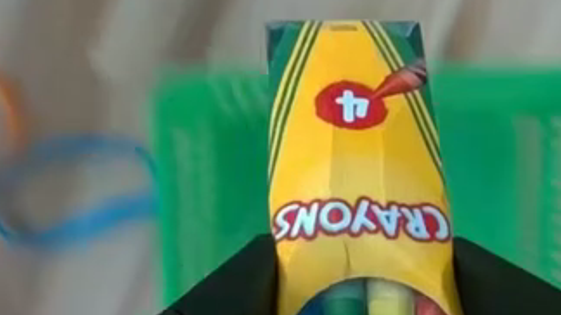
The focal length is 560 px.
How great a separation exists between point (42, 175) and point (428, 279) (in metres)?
0.196

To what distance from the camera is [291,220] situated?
0.321 ft

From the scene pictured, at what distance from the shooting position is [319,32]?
12.6cm

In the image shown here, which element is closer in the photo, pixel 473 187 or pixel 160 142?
pixel 160 142

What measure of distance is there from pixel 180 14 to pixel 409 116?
0.151 metres

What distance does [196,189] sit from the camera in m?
0.226

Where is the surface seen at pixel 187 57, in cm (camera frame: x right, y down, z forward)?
(-3.8, -4.1, 23.7)

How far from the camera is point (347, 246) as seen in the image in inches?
3.64

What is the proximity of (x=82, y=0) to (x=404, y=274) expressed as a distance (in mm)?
195

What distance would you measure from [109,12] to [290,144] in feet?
0.510

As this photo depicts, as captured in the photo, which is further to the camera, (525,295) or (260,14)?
(260,14)

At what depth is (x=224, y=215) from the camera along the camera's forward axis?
9.08 inches

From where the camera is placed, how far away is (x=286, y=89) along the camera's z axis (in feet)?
0.388

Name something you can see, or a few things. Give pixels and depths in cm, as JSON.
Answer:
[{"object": "yellow crayon packet", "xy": [364, 227], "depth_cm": 9.4}]

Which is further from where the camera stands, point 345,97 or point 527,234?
point 527,234

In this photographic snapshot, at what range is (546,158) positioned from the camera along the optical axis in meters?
0.222

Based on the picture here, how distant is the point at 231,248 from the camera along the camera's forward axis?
233 mm

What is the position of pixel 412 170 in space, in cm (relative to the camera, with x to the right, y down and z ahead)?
(2.4, 0.2, 10.2)
